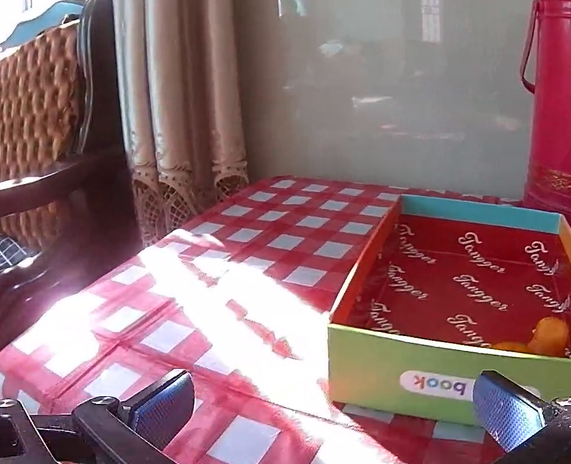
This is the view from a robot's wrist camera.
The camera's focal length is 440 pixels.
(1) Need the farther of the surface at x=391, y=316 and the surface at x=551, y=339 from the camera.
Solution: surface at x=391, y=316
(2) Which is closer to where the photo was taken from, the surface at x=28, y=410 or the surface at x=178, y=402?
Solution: surface at x=178, y=402
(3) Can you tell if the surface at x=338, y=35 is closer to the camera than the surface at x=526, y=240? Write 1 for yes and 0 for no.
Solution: 0
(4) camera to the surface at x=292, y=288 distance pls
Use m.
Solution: 0.383
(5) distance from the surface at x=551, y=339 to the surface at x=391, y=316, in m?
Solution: 0.123
